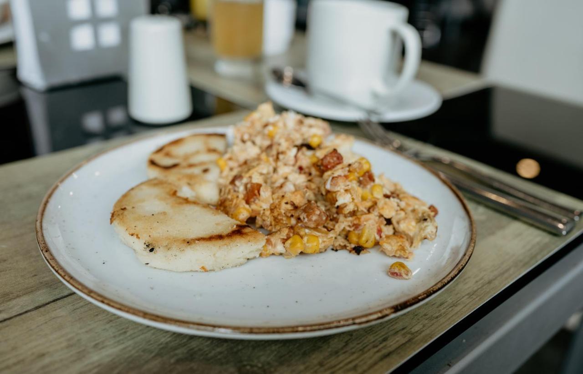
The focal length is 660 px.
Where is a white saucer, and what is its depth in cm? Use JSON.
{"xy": [337, 111], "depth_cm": 55.4}
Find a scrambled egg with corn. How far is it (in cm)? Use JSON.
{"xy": [314, 190], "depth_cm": 39.1}
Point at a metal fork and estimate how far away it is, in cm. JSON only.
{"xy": [486, 192], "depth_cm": 43.5}
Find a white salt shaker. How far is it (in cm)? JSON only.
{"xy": [158, 71], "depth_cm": 53.5}
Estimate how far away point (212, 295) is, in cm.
31.9
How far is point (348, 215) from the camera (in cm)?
37.1
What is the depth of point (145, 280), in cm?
32.2
